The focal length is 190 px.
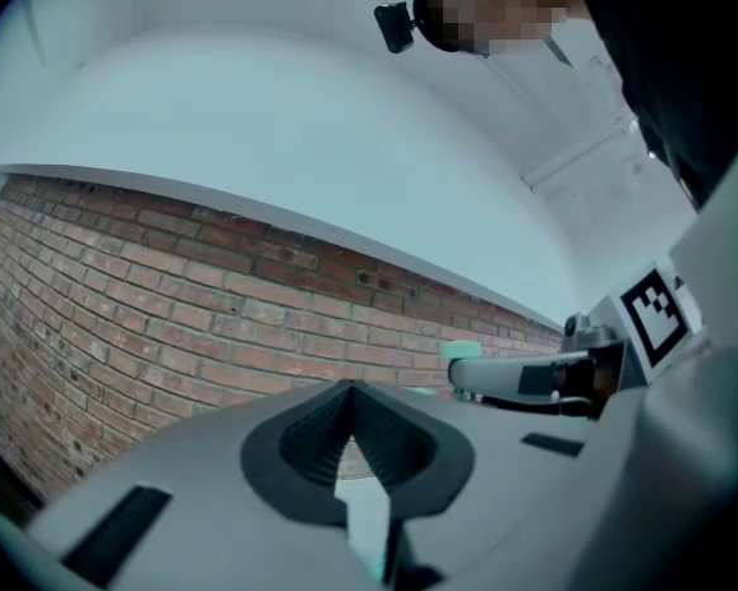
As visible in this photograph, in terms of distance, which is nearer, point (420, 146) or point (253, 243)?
point (253, 243)

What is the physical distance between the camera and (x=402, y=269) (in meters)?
0.67

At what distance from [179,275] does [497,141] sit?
99.63 inches

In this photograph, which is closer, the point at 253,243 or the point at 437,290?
the point at 253,243

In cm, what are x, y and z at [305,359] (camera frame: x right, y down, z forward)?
(-16.2, 16.8, 47.2)

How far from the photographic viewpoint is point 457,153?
33.42 inches

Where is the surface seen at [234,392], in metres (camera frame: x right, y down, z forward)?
(-0.319, 0.239, 0.374)

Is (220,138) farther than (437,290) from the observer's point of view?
No

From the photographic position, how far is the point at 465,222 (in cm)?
68.6

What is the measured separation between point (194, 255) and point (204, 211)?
0.14 m

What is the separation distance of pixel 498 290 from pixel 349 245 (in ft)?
2.00

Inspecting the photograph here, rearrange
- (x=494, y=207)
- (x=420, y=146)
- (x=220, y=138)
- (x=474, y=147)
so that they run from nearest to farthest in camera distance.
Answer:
(x=220, y=138) → (x=420, y=146) → (x=494, y=207) → (x=474, y=147)

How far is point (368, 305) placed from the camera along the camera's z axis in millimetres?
586

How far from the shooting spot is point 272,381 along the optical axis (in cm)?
42.3

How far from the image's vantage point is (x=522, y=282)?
83.3 cm

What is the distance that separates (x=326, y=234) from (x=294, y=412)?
47.1 centimetres

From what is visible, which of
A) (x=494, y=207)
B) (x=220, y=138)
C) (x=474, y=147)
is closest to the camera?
(x=220, y=138)

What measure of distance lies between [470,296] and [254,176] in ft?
2.97

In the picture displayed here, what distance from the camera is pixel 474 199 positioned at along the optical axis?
77.5cm

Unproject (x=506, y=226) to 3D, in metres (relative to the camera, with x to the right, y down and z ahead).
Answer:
(0.737, -0.359, 0.881)

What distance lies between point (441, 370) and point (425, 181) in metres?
0.69

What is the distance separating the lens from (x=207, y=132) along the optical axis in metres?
0.32

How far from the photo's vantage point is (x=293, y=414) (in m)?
0.06
